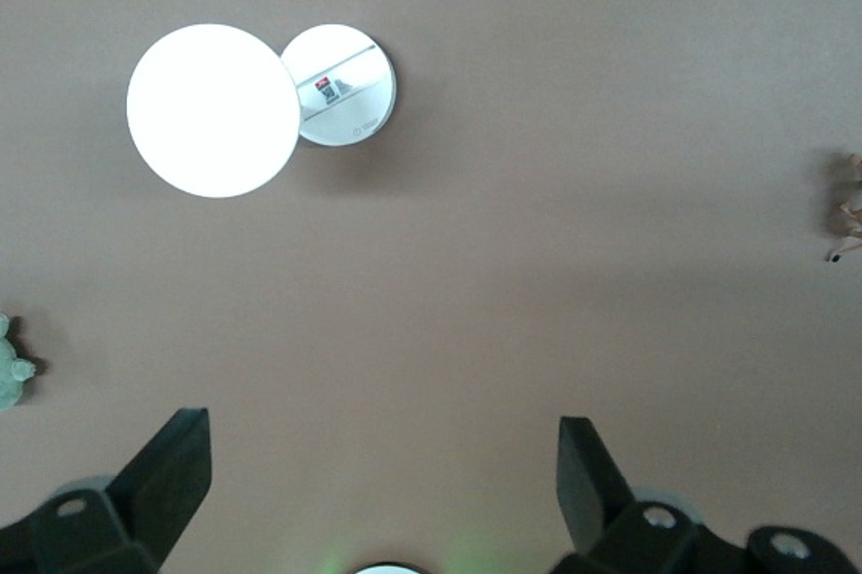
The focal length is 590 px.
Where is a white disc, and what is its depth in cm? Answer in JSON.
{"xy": [211, 106], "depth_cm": 40.3}
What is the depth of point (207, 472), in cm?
15.4
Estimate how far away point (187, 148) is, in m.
0.406
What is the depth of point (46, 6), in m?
0.616
